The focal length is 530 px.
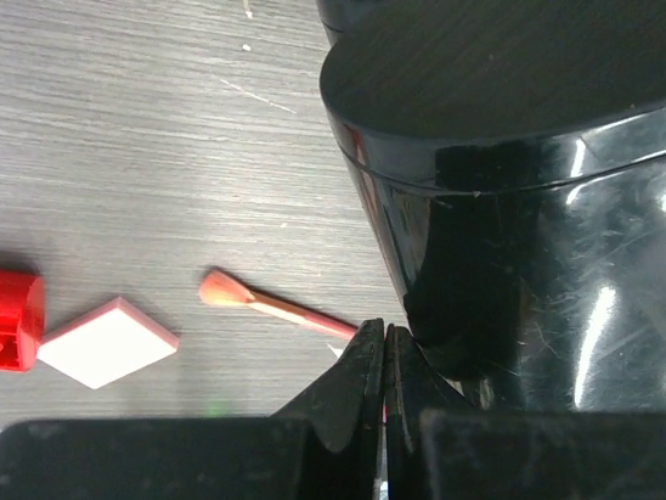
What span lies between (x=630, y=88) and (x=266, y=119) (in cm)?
21.1

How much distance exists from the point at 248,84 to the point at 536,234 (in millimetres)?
200

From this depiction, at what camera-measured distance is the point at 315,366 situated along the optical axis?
40.1 centimetres

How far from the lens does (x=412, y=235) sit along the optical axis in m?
0.089

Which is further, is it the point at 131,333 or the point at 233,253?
the point at 131,333

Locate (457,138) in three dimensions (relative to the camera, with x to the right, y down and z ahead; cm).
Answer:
(1.8, -1.6, 7.3)

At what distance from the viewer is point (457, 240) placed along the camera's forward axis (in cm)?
8.4

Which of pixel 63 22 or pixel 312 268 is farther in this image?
pixel 312 268

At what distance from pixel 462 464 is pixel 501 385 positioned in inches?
3.23

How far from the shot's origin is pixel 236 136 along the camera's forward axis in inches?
10.59

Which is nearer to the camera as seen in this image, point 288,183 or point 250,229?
point 288,183

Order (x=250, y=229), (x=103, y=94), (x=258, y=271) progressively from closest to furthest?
(x=103, y=94) < (x=250, y=229) < (x=258, y=271)

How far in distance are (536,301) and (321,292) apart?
263 mm

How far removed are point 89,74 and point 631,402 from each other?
24.6 cm

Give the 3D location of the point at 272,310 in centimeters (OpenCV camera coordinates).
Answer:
(-3.7, 3.9, 34.2)

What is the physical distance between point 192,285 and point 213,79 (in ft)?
0.448

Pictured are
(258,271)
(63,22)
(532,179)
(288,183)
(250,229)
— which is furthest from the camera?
(258,271)

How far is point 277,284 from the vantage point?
0.340 meters

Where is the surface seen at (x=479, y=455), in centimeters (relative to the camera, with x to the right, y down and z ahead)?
(0.9, 1.3, 3.1)

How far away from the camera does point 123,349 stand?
0.357 m

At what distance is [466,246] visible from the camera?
85 millimetres

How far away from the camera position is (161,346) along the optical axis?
1.173 feet

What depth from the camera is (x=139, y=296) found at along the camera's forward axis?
34.0 cm
